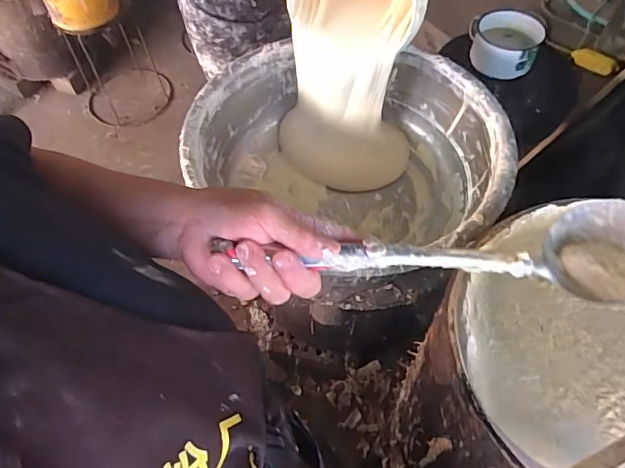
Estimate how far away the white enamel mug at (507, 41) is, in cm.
111.0
